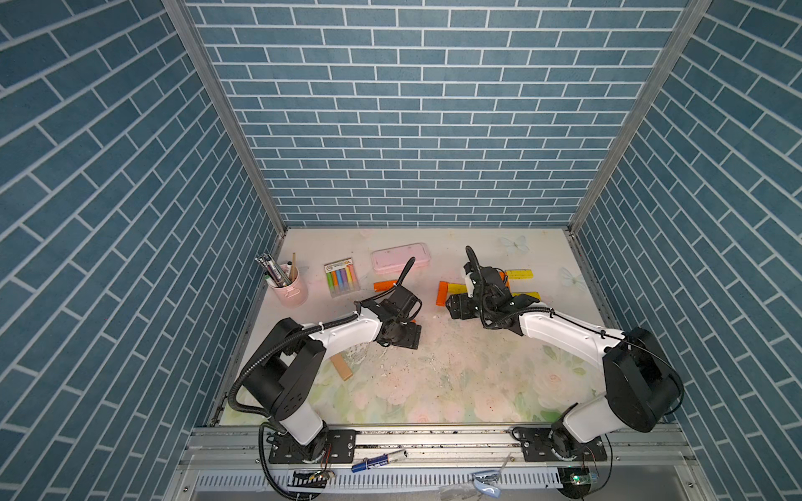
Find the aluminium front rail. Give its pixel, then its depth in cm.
(226, 457), 74.0 cm
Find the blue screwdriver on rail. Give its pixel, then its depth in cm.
(374, 461), 71.7 cm
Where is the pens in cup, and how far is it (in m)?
(274, 274), 0.932 m
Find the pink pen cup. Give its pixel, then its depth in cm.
(294, 295), 94.2 cm
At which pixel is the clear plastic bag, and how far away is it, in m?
(486, 481), 0.697 m
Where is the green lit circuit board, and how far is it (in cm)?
(577, 481), 71.4 cm
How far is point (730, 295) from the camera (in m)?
0.653
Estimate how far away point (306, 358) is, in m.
0.457
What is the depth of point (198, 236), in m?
0.800
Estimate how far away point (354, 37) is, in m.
0.768
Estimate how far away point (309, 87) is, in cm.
86.0
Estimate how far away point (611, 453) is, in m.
0.700
